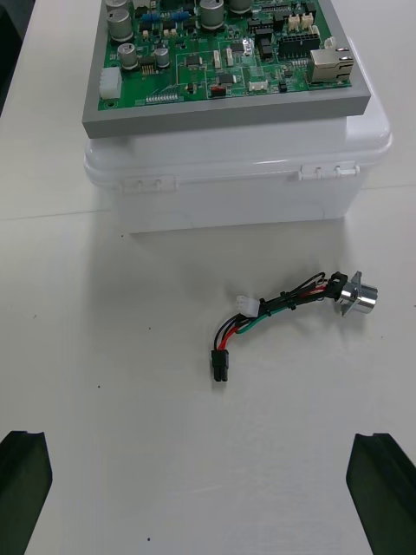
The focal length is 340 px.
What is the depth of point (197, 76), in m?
0.24
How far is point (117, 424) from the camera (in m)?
0.29
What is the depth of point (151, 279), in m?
0.35
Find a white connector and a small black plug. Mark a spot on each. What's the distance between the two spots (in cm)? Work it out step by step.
White connector: pixel (247, 307), depth ≈ 29.5 cm
Small black plug: pixel (220, 361), depth ≈ 29.7 cm
Offset in the image plane ≈ 5.2 cm
Depth offset = 29.7 - 29.5 = 0.2 cm
Straight-line distance = √(offset in the image plane² + depth offset²) = √(5.2² + 0.2²) = 5.2 cm
